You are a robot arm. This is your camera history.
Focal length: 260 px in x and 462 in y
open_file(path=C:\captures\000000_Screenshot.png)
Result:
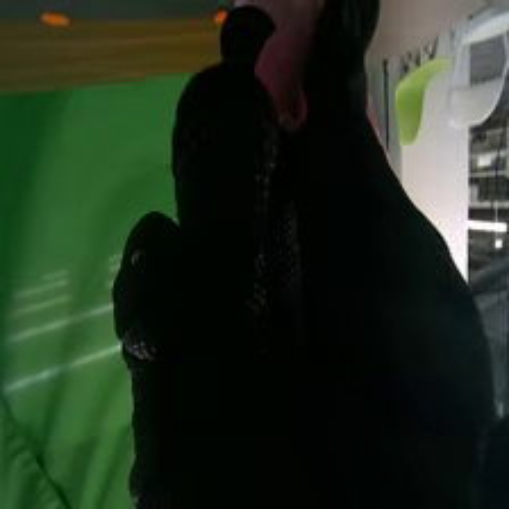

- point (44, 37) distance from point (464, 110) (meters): 2.50
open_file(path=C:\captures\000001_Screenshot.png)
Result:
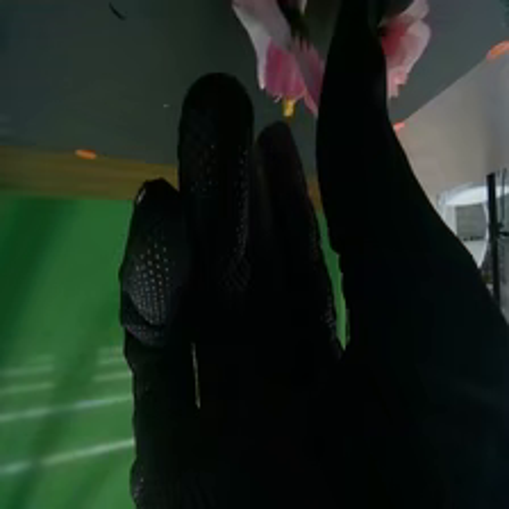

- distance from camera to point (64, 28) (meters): 0.15
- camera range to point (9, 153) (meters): 0.26
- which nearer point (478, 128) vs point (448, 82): point (448, 82)
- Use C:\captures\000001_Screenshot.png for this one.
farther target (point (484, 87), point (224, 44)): point (484, 87)
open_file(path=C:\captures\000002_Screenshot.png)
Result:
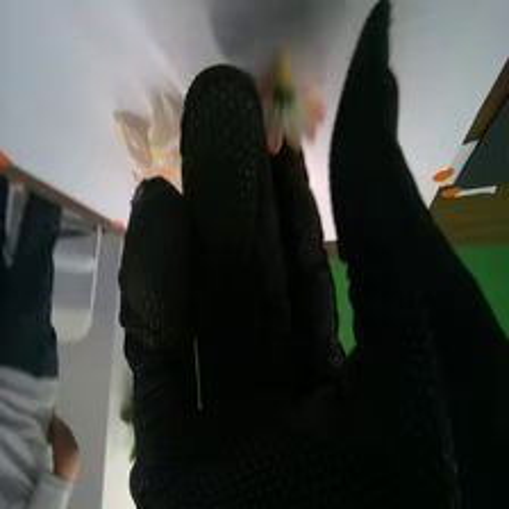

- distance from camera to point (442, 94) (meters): 0.13
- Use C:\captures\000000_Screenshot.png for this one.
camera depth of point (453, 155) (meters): 2.62
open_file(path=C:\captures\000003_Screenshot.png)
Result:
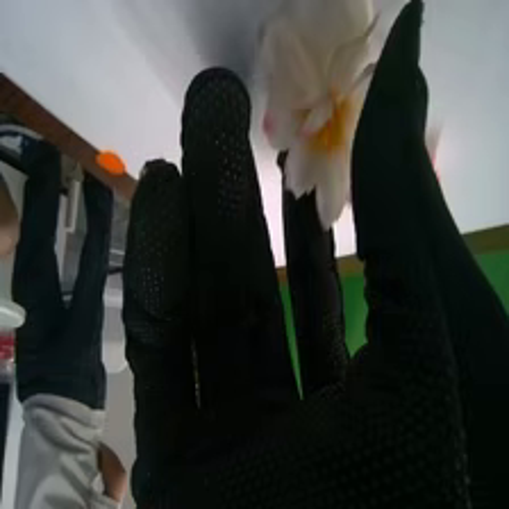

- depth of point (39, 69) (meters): 0.12
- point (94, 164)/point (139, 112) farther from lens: point (94, 164)
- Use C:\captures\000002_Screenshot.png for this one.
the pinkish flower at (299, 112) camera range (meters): 0.14
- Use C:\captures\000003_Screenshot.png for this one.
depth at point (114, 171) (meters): 0.18
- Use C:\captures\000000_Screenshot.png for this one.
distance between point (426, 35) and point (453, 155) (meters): 2.84
